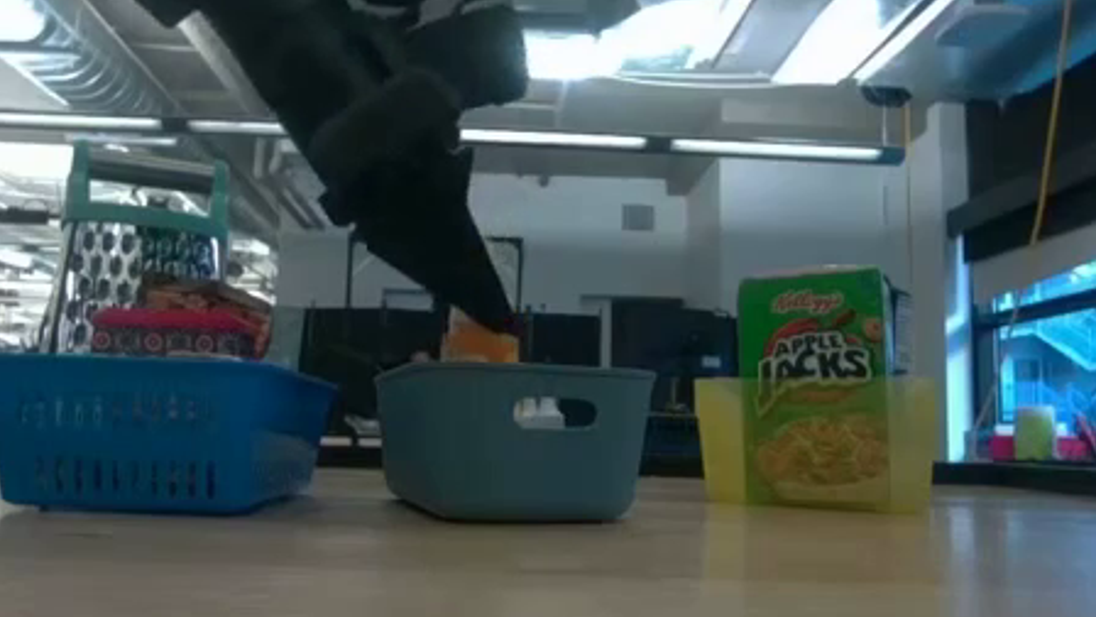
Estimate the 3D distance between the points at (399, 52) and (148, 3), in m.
0.112
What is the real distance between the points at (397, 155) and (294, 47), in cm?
9.8
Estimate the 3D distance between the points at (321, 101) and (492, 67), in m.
0.075
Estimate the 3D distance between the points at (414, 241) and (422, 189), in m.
0.026
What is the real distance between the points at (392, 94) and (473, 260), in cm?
9.1
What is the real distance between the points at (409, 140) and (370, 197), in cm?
10.7
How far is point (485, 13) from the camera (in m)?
0.344
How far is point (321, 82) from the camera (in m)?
0.334
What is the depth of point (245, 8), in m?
0.332
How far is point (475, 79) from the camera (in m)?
0.345
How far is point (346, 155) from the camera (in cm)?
27.2
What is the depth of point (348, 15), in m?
0.338
